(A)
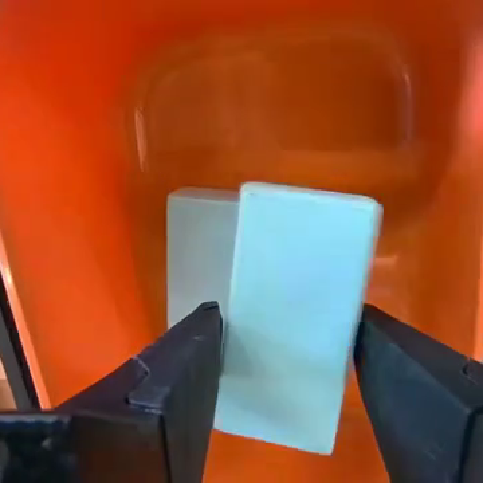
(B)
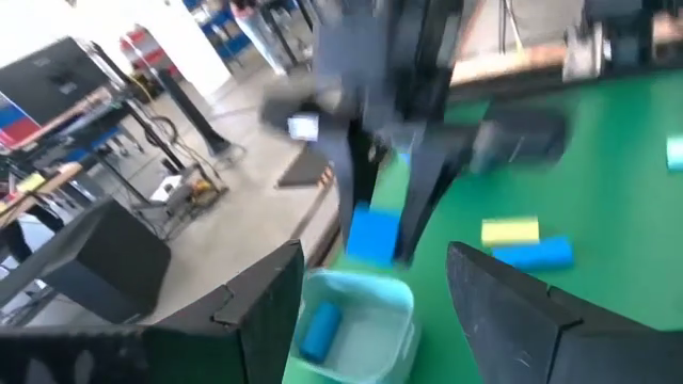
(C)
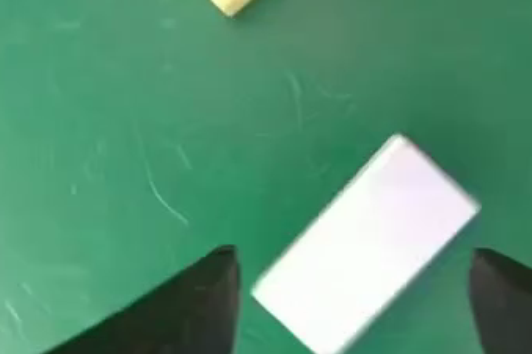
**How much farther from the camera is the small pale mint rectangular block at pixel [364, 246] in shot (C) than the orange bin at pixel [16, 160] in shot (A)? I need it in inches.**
1.9 inches

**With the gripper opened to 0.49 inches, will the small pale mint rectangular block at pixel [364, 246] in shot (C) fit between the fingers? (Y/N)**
N

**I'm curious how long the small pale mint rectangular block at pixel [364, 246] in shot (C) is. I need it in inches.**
2.4 inches

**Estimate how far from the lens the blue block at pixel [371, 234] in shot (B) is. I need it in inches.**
8.3 inches

